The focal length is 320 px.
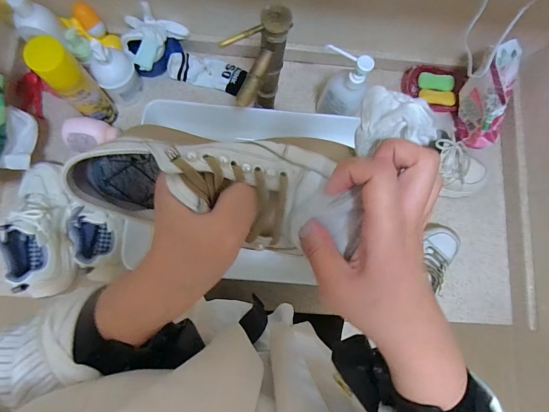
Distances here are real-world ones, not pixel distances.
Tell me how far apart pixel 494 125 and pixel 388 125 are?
0.625 metres

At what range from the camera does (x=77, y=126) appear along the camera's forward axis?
0.623m

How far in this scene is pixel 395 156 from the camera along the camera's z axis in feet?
0.688

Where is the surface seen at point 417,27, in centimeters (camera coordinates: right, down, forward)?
(30.4, -38.1, 68.9)

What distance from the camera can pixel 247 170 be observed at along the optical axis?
207mm

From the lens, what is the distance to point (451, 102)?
754 millimetres

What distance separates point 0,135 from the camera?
0.512 meters

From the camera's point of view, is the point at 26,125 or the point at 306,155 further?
the point at 26,125

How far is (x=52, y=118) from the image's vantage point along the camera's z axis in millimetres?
698

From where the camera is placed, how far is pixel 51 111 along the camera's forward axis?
0.692 meters

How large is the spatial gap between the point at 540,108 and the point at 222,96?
2.196ft

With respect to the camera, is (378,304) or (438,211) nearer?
(378,304)

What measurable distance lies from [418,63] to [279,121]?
0.362 meters

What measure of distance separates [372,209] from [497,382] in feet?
2.535

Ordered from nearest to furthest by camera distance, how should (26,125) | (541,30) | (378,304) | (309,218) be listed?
(378,304) → (309,218) → (26,125) → (541,30)

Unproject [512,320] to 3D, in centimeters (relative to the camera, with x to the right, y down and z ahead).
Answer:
(51.2, 24.6, 70.9)

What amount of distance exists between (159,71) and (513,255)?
0.872 meters

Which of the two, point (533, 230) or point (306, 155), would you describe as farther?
point (533, 230)

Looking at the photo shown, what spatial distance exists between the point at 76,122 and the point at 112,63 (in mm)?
141

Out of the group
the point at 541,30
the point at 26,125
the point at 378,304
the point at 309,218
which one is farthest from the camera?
the point at 541,30

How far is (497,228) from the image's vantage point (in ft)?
2.395

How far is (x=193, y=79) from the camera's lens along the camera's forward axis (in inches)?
27.66

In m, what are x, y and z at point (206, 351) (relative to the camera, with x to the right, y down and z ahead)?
(-0.052, 0.110, 0.237)
